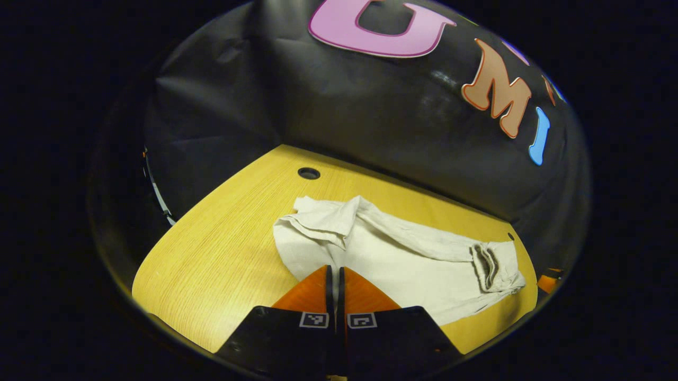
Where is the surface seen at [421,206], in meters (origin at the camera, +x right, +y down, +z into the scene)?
(0.217, 0.040, 0.404)

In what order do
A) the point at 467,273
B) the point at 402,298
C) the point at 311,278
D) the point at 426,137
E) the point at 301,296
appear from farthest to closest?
the point at 426,137 > the point at 467,273 > the point at 402,298 > the point at 311,278 > the point at 301,296

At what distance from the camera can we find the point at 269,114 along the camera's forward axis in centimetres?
36.7

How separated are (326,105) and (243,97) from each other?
21.9 cm

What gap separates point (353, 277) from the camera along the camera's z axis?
0.407 ft

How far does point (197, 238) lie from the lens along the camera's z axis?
6.37 inches

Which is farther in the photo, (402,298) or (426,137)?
(426,137)

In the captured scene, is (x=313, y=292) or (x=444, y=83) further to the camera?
(x=444, y=83)

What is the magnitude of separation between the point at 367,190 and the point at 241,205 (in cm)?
27.2

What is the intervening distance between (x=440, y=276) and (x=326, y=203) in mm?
237

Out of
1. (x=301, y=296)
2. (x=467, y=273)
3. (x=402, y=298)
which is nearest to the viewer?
(x=301, y=296)

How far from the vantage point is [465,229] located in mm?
371

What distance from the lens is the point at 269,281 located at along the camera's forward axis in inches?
6.19

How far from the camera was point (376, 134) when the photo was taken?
0.377 m

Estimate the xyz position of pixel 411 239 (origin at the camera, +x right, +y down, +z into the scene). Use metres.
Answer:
(0.122, 0.088, 0.256)

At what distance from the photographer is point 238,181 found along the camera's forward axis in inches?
11.54

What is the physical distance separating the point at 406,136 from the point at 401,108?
0.081 m

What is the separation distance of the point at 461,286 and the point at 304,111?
1.704ft

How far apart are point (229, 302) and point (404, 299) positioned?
0.682 ft

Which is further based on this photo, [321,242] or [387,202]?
[387,202]

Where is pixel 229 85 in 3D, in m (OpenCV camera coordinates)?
(-0.273, -0.307, 0.273)

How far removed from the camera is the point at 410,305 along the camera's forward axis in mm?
158

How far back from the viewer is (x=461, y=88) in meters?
0.246
